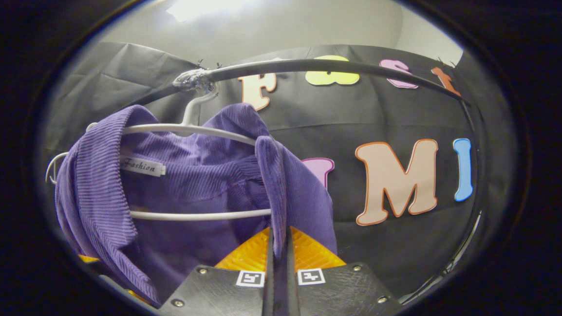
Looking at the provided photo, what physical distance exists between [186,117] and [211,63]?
1147mm

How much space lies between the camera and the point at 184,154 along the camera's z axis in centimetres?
16.2

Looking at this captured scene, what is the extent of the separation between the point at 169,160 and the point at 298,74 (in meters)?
0.673

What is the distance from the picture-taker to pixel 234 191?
0.171 metres

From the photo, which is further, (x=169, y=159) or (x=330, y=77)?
(x=330, y=77)

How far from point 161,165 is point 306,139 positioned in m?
0.459

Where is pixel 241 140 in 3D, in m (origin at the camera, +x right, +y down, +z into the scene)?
(-0.041, -0.021, 0.159)

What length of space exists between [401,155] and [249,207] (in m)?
0.505

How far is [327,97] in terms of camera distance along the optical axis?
541 millimetres

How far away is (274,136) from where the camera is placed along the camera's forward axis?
57.0 centimetres

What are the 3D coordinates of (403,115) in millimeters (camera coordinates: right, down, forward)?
(462, -188, 431)

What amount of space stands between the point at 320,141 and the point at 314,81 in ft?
1.044

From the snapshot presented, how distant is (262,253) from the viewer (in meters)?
0.089

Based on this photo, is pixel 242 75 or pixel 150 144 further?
pixel 242 75

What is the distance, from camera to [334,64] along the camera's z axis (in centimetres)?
14.3

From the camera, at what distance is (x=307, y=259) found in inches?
3.16

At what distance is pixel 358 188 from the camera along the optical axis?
442mm

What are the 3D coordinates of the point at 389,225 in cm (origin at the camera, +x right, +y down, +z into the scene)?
(36.6, 25.2, 38.0)

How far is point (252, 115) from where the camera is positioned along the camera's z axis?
148mm

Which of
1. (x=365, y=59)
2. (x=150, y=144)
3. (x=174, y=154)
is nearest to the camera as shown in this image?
(x=150, y=144)

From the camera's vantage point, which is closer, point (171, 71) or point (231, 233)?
point (231, 233)

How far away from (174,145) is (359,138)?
19.77 inches

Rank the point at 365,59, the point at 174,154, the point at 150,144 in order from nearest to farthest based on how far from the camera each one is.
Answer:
1. the point at 150,144
2. the point at 174,154
3. the point at 365,59
